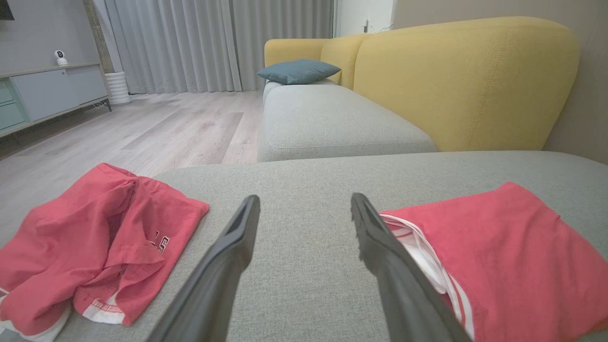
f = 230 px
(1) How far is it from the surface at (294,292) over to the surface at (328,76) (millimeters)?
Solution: 1819
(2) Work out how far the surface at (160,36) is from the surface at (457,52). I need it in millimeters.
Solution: 3792
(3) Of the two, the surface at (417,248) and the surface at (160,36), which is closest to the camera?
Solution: surface at (417,248)
